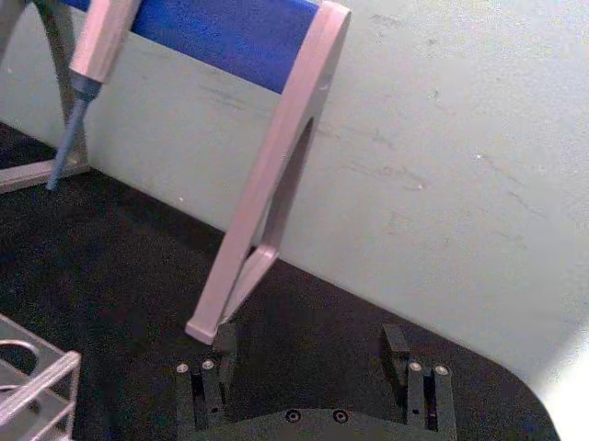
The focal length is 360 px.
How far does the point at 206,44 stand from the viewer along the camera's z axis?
0.275m

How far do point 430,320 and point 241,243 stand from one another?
274 mm

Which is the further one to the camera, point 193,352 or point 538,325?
point 538,325

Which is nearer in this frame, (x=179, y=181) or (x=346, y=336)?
(x=346, y=336)

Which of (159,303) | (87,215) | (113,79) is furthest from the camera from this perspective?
(113,79)

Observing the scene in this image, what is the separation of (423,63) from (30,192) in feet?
1.427

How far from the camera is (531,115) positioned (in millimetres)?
335

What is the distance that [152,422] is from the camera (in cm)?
23.2

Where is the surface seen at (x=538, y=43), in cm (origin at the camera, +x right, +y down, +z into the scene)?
(21.7, -15.6, 31.6)

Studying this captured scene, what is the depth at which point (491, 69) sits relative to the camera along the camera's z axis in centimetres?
33.2

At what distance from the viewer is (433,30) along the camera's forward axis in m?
0.334

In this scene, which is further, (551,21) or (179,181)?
(179,181)

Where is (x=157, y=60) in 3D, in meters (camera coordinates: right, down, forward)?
(-0.157, -0.188, 0.421)

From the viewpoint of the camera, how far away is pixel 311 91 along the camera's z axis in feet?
0.839

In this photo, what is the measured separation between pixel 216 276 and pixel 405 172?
22.5cm

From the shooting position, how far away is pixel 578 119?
327 mm

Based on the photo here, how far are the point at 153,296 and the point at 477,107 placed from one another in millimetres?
352

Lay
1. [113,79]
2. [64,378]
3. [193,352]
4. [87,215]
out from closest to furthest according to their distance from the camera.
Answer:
[64,378] → [193,352] → [87,215] → [113,79]

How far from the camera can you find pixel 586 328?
0.387m

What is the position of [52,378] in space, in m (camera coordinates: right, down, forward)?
(-0.108, 0.072, 0.162)

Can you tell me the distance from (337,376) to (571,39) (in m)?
0.356

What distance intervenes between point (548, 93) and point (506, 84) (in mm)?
37

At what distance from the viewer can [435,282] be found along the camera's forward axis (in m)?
0.416
